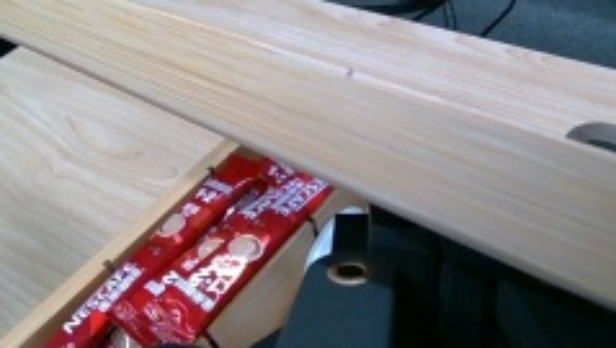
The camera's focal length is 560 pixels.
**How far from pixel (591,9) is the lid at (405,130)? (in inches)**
About 66.5 inches

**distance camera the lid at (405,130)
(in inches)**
About 2.8 inches

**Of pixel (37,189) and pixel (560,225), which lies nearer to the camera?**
Pixel (560,225)

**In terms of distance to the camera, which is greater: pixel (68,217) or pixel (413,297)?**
Pixel (68,217)

